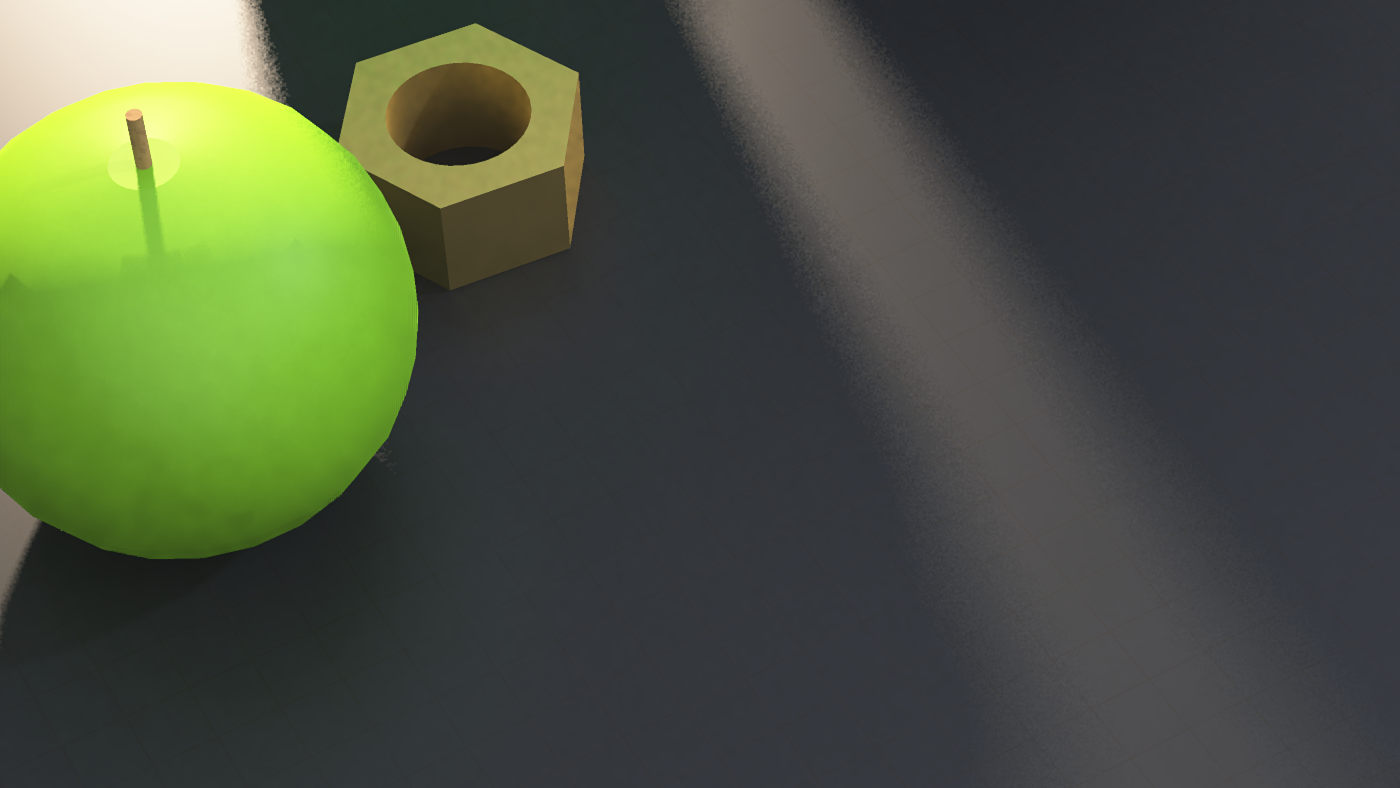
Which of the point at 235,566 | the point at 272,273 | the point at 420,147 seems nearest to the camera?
the point at 272,273

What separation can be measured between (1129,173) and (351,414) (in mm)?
157

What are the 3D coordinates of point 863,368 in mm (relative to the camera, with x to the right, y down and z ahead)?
(27, -4, 566)

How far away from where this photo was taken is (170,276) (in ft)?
1.624

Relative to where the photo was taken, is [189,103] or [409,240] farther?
[409,240]

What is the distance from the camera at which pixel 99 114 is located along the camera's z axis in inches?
20.24

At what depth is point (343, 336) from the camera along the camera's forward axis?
1.662 feet

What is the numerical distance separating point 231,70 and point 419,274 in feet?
0.206

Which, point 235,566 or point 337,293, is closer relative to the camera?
point 337,293

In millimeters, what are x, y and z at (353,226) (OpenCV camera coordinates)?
(-52, -25, 512)

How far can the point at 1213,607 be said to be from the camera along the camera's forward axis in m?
0.532

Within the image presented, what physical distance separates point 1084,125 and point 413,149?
11.8 cm

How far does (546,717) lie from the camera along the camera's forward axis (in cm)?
52.2

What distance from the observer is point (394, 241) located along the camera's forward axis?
522 mm

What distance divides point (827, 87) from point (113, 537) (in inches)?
6.47

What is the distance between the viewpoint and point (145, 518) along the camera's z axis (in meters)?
0.509

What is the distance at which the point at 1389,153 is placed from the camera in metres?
0.596

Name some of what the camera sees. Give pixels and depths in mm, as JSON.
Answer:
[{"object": "nut", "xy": [470, 110], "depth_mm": 595}]
